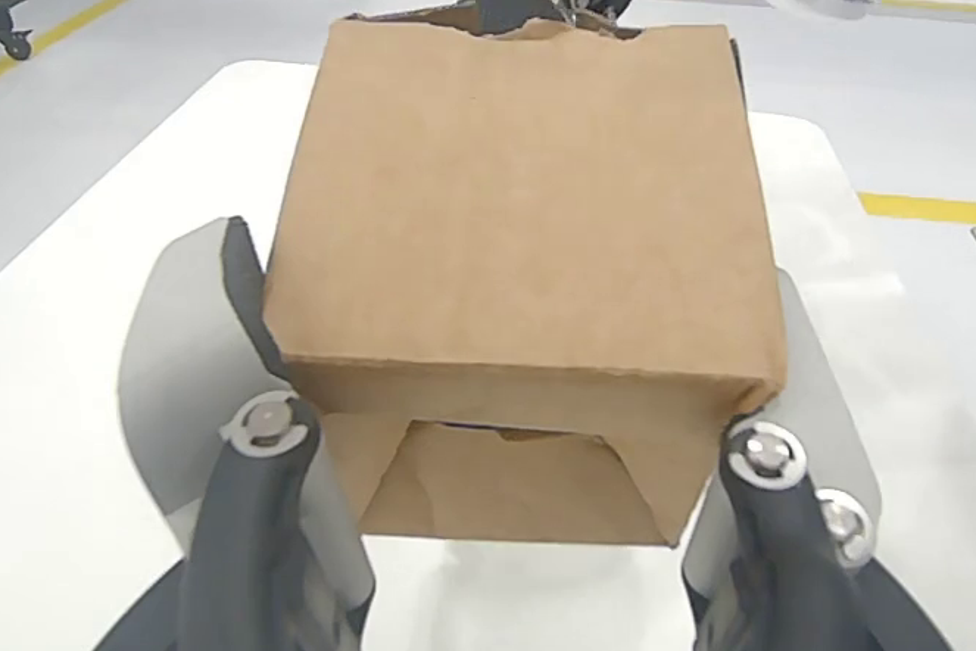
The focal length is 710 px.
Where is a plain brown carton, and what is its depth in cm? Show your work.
Pixel: (521, 298)
Edges: (268, 280), (776, 284)
Size in the image = √((776 - 268)² + (284 - 280)²) = 508 px
True size ≈ 7.6 cm
Distance = focal length · true size / size in the image = 710 · 7.6 / 508 = 10.6 cm
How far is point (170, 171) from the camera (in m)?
0.55
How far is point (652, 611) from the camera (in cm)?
29.7
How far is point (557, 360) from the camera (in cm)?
9.8
